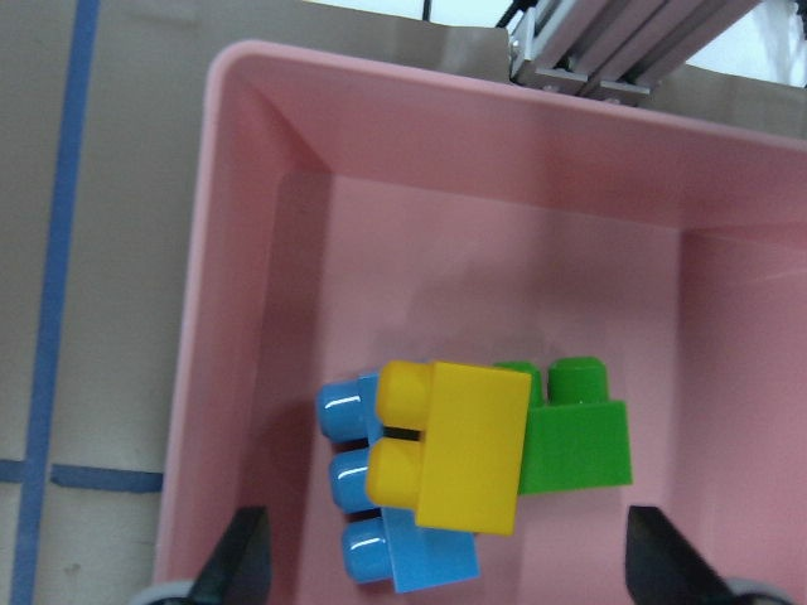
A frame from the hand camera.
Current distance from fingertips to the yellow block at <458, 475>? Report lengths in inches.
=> 3
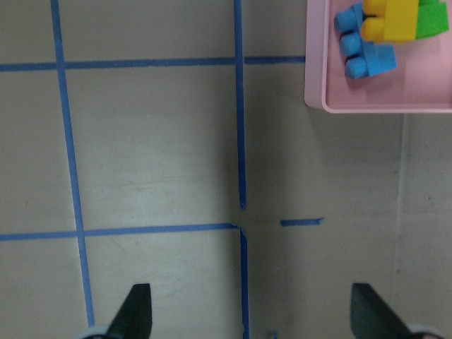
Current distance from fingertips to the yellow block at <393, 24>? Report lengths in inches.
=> 15
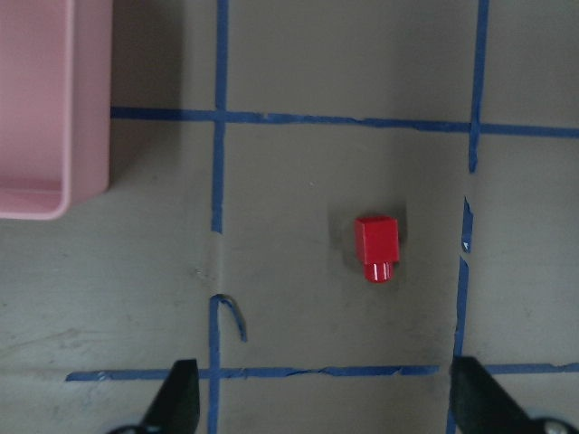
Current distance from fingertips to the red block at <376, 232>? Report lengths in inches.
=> 9
